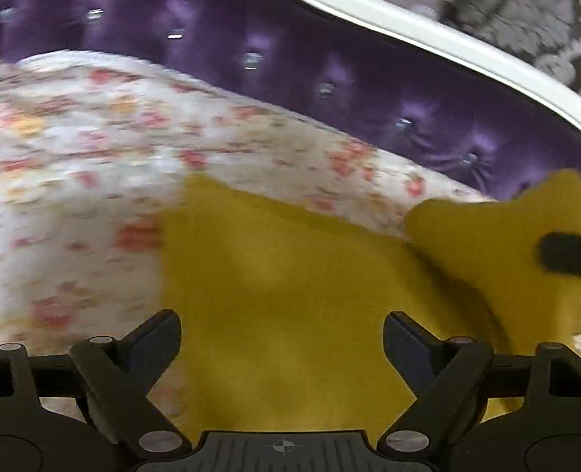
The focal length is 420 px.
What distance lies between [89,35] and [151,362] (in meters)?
0.423

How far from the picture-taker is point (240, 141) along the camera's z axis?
14.27 inches

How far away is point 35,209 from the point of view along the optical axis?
0.719ft

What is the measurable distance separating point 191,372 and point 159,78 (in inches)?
11.66

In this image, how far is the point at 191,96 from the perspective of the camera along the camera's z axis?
366mm

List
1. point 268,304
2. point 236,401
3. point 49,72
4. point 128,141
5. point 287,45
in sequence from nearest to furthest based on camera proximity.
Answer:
point 236,401 → point 268,304 → point 128,141 → point 49,72 → point 287,45

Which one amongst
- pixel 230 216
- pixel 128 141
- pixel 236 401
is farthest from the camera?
pixel 128 141

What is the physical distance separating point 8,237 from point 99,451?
19.2cm

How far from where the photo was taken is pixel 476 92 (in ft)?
1.446

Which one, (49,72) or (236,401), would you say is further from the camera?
(49,72)

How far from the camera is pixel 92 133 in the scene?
0.954ft

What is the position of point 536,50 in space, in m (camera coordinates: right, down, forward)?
(0.317, -0.233, 0.430)

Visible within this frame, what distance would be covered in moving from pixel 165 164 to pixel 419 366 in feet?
0.824

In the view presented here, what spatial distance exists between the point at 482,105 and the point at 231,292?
0.386 m

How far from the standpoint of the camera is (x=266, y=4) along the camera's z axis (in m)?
0.409

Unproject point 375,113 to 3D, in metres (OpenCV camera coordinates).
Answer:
(0.097, -0.138, 0.454)

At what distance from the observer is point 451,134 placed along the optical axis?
0.458m

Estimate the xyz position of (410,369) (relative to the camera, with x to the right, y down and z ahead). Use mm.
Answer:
(33, 37, 109)

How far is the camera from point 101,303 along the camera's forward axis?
199 mm

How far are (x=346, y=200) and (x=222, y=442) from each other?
304 millimetres

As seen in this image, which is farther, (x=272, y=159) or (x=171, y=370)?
(x=272, y=159)

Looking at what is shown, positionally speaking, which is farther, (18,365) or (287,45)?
(287,45)

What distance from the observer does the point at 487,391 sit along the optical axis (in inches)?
3.27
